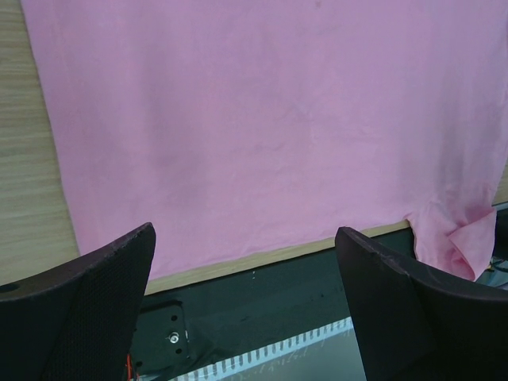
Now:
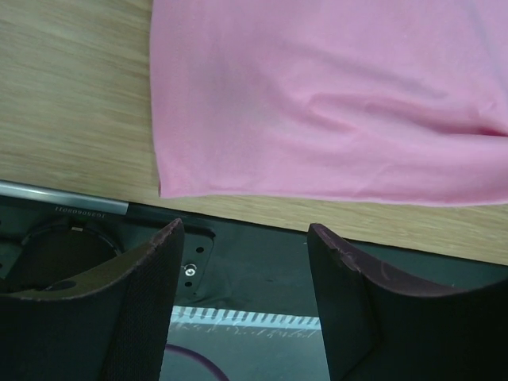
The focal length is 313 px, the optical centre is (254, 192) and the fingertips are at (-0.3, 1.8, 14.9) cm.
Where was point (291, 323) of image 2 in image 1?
[282, 349]
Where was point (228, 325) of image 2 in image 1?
[231, 375]
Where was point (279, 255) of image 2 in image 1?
[240, 296]
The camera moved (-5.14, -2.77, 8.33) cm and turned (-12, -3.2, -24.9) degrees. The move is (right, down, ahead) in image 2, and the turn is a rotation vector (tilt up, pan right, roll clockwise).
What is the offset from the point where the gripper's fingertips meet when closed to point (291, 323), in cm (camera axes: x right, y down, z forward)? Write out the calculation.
In image 1: (282, 349)
Lens distortion: small
Corrected for the turn = (282, 349) rotated by (12, 3.2, 24.9) degrees = (246, 277)
Shift in y = 277 - 323 = -46 px
Pixels from centre = 277 - 192 = 85 px
Depth = (focal length * move down - pixels from centre * move ahead) / shift = (313 * (-2.77) - 85 * 8.33) / (-46) = (-867.01 - 708.05) / (-46) = -1575.06 / (-46) = 34.2 cm
Right of the camera ~ 4.1 cm
Down from the camera ~ 14.5 cm
From the fingertips = (right, down, depth) - fingertips = (4.1, 14.5, 34.2) - (-0.3, 1.8, 14.9) = (4.4, 12.7, 19.3) cm
If I closed now, would that point be between the fingertips? no
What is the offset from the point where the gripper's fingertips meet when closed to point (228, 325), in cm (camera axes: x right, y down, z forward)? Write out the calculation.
In image 1: (231, 375)
Lens distortion: small
Corrected for the turn = (231, 375) rotated by (12, 3.2, 24.9) degrees = (195, 276)
Shift in y = 276 - 325 = -49 px
Pixels from centre = 276 - 192 = 84 px
Depth = (focal length * move down - pixels from centre * move ahead) / shift = (313 * (-2.77) - 84 * 8.33) / (-49) = (-867.01 - 699.72) / (-49) = -1566.73 / (-49) = 32.0 cm
Right of the camera ~ -2.7 cm
Down from the camera ~ 13.8 cm
From the fingertips = (right, down, depth) - fingertips = (-2.7, 13.8, 32.0) - (-0.3, 1.8, 14.9) = (-2.4, 12.0, 17.1) cm
If I closed now, would that point be between the fingertips? no
